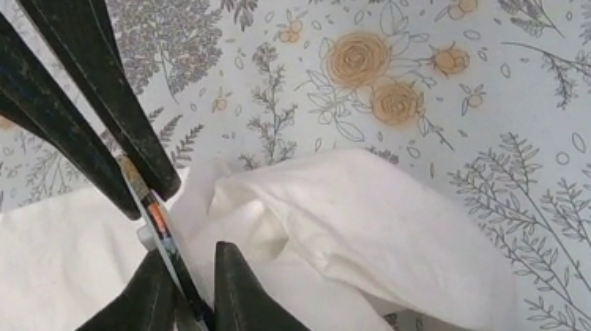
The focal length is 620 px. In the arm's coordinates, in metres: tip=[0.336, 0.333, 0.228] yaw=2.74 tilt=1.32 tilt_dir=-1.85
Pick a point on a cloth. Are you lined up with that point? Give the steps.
Cloth: at (349, 241)
Spot straight below the gripper: (198, 256)
Offset right in the picture ≈ 0.017 m
Offset up in the picture ≈ 0.031 m
Picture right, in the arm's axes = (cos(yaw), sin(yaw)) = (cos(2.74), sin(2.74)) = (-0.920, 0.391)
Picture up, in the arm's axes = (-sin(yaw), cos(yaw)) = (-0.391, -0.920)
Move = offset right × picture right + offset up × picture up = 0.017 × (-0.920, 0.391) + 0.031 × (-0.391, -0.920) = (-0.028, -0.022) m
Goal = tip + move = (0.336, 0.333) + (-0.028, -0.022) = (0.308, 0.311) m
Length of the move = √((-0.028)² + (-0.022)²) = 0.036 m
Lined up (within 0.02 m)? 0.036 ≥ 0.02, so no
